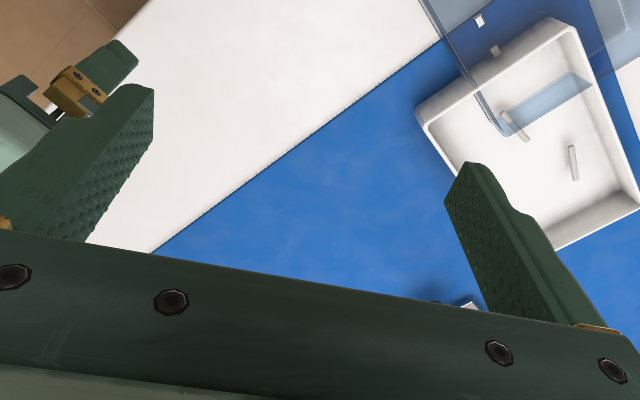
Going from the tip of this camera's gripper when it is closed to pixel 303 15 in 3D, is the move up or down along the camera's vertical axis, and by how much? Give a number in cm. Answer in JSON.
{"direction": "up", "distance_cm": 18.4}

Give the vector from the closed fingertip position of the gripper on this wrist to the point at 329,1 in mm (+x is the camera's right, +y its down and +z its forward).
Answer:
(13, -196, 300)

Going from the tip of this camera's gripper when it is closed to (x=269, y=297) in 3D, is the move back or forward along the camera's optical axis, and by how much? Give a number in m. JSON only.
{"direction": "back", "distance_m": 0.088}

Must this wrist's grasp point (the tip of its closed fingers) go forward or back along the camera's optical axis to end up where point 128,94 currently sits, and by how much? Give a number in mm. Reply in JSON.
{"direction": "back", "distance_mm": 24}

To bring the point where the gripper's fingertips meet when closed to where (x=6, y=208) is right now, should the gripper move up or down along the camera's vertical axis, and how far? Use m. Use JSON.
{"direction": "down", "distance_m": 0.020}

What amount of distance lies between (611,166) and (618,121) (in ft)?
0.213

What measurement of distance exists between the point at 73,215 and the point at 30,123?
13.4 centimetres

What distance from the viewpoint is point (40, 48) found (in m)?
1.145

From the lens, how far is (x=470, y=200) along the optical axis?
0.143 metres

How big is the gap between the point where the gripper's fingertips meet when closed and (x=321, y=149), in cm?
39.9

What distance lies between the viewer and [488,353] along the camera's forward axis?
65mm

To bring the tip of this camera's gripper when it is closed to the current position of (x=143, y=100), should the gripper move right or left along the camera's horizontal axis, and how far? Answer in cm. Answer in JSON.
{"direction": "left", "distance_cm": 5.2}

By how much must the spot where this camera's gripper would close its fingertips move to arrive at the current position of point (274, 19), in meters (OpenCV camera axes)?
(-0.047, -0.180, 0.308)

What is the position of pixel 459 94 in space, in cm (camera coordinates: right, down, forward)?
(15.7, -11.9, 47.1)

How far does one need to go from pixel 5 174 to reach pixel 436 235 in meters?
0.609

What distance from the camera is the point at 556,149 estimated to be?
1.834 ft

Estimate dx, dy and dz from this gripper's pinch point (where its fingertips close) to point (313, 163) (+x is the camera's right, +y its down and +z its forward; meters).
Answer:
(-0.006, -0.031, 0.407)

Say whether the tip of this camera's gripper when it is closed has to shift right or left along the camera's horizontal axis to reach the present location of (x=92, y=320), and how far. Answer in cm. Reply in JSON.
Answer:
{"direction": "left", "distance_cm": 2.6}

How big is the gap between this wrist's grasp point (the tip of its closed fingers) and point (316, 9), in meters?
0.358

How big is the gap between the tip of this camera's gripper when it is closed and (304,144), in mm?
395
